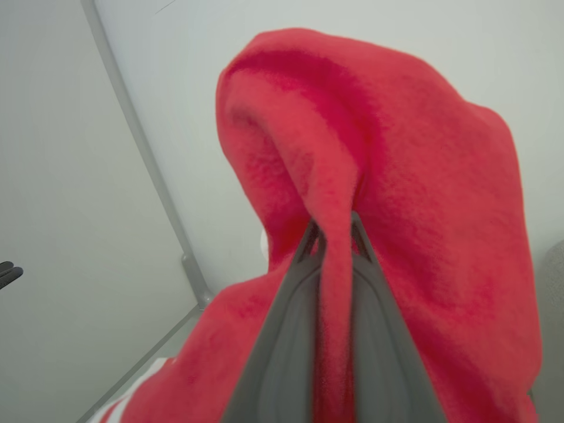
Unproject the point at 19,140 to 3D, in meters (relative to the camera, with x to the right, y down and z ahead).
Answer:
(-0.484, -0.132, 0.582)

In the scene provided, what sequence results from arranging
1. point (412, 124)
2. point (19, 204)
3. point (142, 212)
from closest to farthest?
point (412, 124) < point (19, 204) < point (142, 212)

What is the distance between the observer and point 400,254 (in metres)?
0.093

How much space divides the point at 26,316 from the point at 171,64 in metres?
0.569

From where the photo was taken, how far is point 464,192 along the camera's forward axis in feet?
0.295

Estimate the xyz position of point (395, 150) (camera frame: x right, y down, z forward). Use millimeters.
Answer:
(36, -20, 90)

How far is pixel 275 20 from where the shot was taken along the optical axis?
0.512 metres

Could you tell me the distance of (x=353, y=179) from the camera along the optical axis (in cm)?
9.0

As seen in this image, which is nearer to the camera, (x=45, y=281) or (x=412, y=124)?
(x=412, y=124)

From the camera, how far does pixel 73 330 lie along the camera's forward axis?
64.3 cm

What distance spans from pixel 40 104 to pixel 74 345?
0.487 m

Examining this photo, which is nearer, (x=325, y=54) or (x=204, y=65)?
(x=325, y=54)

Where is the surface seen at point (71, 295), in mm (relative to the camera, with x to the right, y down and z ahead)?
(-429, 173, 646)

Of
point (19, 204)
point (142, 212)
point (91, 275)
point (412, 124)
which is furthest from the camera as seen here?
point (142, 212)

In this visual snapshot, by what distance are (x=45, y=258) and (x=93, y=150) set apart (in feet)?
0.800

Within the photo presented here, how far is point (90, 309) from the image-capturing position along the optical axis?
0.673 metres

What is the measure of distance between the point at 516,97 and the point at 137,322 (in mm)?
900

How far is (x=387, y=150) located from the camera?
0.090 m

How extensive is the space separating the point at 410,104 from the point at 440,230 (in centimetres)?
4.2

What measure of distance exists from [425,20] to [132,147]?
0.698 metres

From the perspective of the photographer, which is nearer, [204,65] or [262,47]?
[262,47]

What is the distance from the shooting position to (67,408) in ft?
2.042

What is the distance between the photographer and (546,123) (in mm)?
379
